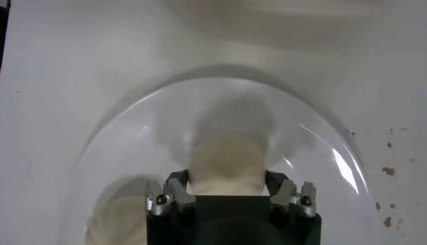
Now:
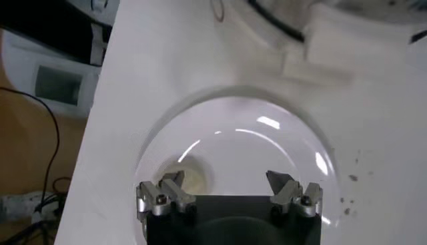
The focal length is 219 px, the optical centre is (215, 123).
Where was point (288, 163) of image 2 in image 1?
[290, 165]
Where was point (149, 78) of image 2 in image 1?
[74, 74]
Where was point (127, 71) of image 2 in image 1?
[42, 68]
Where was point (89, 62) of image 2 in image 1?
hidden
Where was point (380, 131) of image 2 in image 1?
[418, 98]
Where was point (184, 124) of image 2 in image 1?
[126, 132]
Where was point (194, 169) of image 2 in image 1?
hidden
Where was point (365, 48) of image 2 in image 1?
out of view
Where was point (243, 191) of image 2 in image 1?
hidden
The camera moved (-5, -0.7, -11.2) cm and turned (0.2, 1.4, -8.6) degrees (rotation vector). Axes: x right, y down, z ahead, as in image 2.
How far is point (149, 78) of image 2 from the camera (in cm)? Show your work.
Same point in image 1: (74, 74)
Lens distortion: small
With the camera's turn undone = (74, 74) rotated by (-0.2, -1.4, 8.6) degrees = (76, 53)
Disparity in x = 76 - 149 = -73 px
Pixels from centre = 76 - 215 = -139 px
Depth = (focal length * move right - pixels from centre * move ahead) / disparity = (219 * (-5) - (-139) * (-11.2)) / (-73) = (-1095 - 1556.8) / (-73) = -2651.8 / (-73) = 36.3 cm
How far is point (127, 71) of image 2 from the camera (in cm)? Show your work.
Same point in image 1: (42, 68)
Lens distortion: small
With the camera's turn undone = (42, 68) rotated by (-0.2, -1.4, 8.6) degrees = (44, 42)
Disparity in x = 44 - 127 = -83 px
Pixels from centre = 44 - 215 = -171 px
Depth = (focal length * move right - pixels from centre * move ahead) / disparity = (219 * (-5) - (-171) * (-11.2)) / (-83) = (-1095 - 1915.2) / (-83) = -3010.2 / (-83) = 36.3 cm
